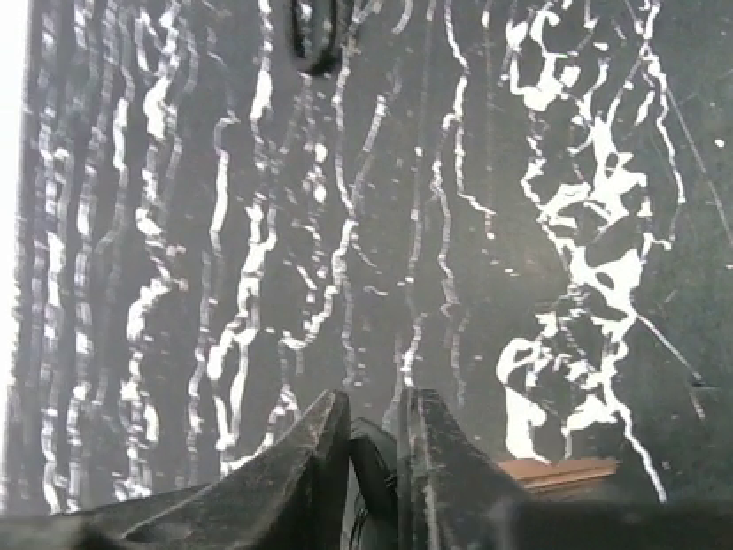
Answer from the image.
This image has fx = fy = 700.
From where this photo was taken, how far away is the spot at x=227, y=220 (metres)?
Estimated at 0.432 metres.
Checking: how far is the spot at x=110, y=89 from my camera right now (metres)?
Roughly 0.560 metres from the viewpoint.
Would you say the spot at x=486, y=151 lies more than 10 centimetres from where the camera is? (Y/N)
Y.
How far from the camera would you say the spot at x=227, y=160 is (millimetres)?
Maybe 437 millimetres.
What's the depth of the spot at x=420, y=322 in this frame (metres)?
Somewhere near 0.314 metres.
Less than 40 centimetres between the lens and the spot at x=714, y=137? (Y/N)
Y.
